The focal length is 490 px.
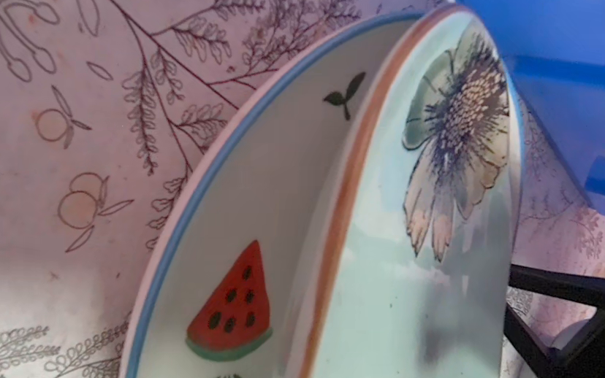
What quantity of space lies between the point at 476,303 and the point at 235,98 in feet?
0.504

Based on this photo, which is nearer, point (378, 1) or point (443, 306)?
point (378, 1)

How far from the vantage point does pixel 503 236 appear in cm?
23.1

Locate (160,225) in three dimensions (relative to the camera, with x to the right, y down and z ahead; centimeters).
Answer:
(-4.0, 1.0, 13.4)

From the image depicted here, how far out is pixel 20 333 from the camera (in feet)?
0.379

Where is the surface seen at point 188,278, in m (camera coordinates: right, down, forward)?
(-0.031, 0.023, 0.132)

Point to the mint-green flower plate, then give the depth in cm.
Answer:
(402, 330), 18.7 cm

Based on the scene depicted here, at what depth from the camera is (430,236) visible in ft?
0.623

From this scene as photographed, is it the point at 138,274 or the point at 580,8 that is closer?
the point at 138,274

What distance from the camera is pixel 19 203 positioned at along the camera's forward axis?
108 mm

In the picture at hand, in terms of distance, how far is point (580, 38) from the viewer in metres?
0.181

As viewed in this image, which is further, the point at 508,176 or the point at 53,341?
the point at 508,176

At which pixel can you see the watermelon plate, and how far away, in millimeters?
(250, 258), 149 millimeters

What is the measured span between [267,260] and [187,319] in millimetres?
30

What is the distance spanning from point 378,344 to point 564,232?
26.4 cm

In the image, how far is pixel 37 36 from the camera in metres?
0.101

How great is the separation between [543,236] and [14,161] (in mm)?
331

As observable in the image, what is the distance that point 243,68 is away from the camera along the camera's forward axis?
0.140 m

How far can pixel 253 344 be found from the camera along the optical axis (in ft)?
0.523
